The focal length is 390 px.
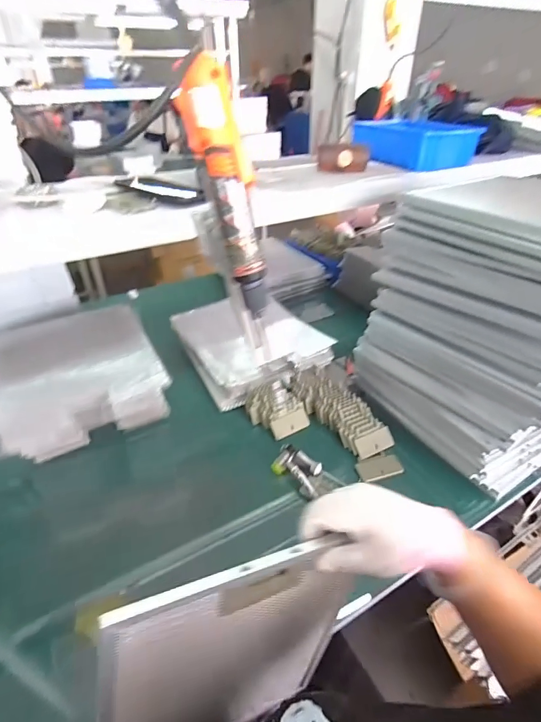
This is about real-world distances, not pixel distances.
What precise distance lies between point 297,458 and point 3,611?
77.8 cm

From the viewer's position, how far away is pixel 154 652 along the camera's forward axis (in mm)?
429

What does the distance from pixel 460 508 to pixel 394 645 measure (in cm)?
51.0

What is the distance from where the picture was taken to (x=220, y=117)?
30.8cm

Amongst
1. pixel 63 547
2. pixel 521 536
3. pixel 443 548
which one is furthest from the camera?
pixel 63 547

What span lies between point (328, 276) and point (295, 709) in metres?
1.23

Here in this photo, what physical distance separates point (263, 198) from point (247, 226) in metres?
0.41

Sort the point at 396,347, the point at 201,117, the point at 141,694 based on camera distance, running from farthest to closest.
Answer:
the point at 396,347, the point at 141,694, the point at 201,117

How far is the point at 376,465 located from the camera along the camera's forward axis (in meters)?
0.74

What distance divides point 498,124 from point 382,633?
50.64 inches

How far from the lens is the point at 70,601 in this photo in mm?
925

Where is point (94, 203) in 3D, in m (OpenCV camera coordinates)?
(-0.262, -0.235, 0.578)

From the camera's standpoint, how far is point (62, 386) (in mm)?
705

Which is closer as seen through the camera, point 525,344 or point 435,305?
point 525,344

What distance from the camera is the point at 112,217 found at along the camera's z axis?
0.58 metres

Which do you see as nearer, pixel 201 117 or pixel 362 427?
pixel 201 117

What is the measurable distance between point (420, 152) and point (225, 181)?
2.010ft

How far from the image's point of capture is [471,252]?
57.4cm

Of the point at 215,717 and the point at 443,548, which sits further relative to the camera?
the point at 215,717

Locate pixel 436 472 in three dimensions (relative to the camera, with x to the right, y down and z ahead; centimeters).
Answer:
(34.2, 23.0, 79.9)

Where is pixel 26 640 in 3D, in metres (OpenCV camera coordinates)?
(-0.558, 0.638, 0.885)

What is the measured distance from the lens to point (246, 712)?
0.46 metres

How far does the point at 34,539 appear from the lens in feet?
2.99
